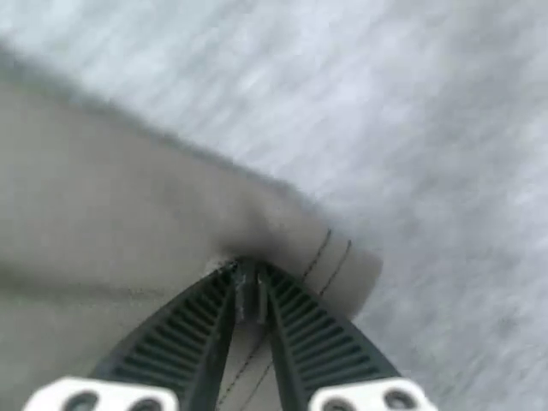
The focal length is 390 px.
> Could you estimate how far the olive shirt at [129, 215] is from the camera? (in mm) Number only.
113
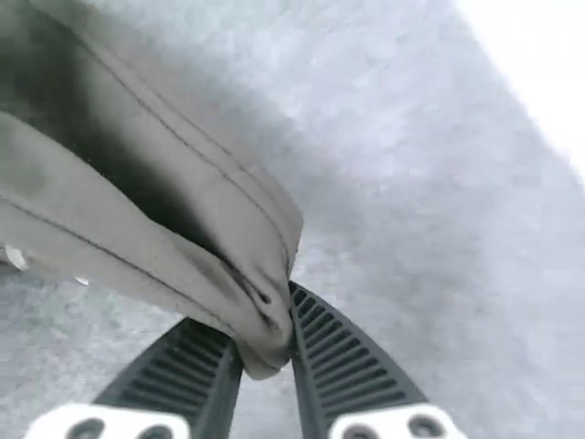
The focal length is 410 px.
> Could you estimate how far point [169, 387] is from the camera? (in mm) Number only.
84
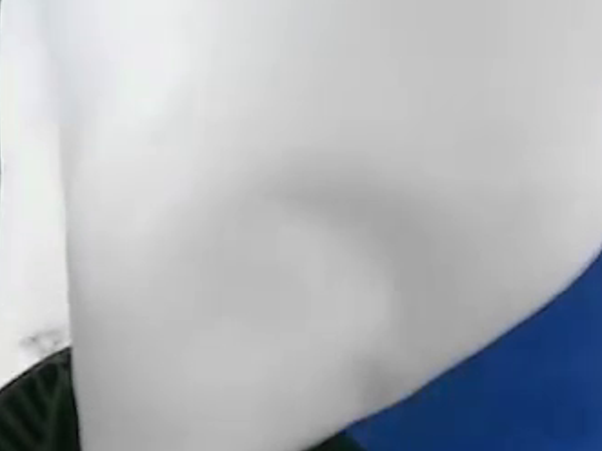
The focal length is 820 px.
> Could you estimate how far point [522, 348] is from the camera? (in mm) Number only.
258
